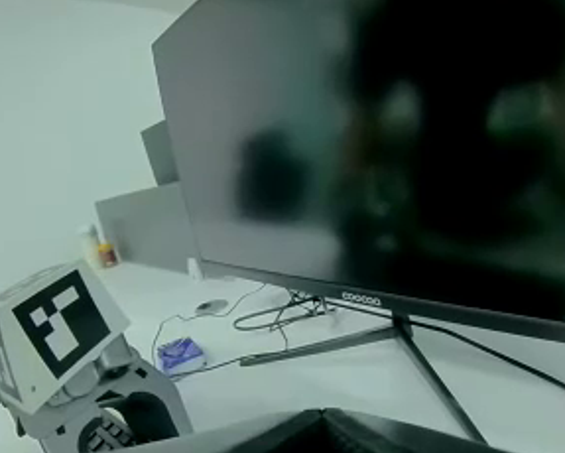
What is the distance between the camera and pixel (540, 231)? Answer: I'd estimate 15.8 centimetres.
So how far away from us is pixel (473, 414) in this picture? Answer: 21.6 centimetres from the camera.
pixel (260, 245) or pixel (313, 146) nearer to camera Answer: Pixel (313, 146) is closest.
